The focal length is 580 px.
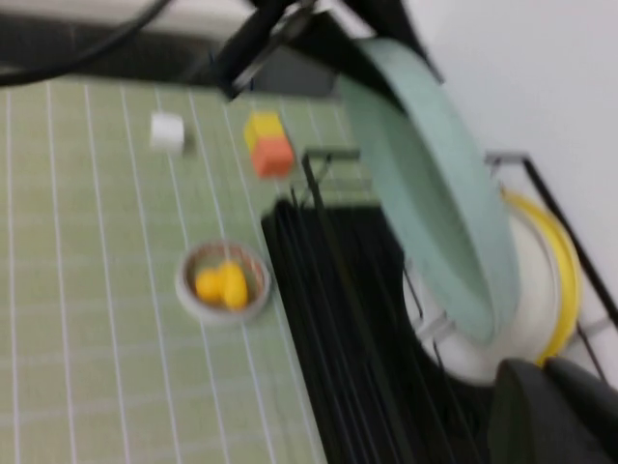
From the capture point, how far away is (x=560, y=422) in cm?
9.0

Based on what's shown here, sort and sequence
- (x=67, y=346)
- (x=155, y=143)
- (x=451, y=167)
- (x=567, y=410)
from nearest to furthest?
1. (x=567, y=410)
2. (x=451, y=167)
3. (x=67, y=346)
4. (x=155, y=143)

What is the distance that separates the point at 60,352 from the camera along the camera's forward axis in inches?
19.73

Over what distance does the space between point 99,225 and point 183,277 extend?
0.327ft

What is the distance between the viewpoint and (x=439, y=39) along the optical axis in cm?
84.1

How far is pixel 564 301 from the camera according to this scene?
0.51m

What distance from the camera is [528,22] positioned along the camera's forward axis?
2.268 feet

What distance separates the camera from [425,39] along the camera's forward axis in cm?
86.6

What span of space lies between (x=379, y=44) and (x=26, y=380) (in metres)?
0.39

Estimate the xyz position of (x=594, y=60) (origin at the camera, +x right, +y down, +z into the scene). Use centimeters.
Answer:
(29.7, -19.1, 61.2)

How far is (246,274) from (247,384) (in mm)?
113

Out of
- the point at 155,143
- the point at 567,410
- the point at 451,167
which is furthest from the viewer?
the point at 155,143

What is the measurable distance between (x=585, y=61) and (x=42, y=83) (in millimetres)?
578

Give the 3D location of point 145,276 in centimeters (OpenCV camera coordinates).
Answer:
(-15.4, 3.0, 56.0)

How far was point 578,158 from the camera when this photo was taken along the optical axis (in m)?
0.64

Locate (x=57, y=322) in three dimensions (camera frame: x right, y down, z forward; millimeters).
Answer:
(-217, 67, 512)

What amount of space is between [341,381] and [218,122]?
33.9 cm

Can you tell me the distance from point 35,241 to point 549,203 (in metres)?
0.54

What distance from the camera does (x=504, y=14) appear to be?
725 millimetres

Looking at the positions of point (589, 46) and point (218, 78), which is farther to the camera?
point (589, 46)

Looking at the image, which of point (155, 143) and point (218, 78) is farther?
point (155, 143)

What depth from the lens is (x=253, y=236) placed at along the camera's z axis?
2.056ft

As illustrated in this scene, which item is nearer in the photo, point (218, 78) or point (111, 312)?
point (218, 78)
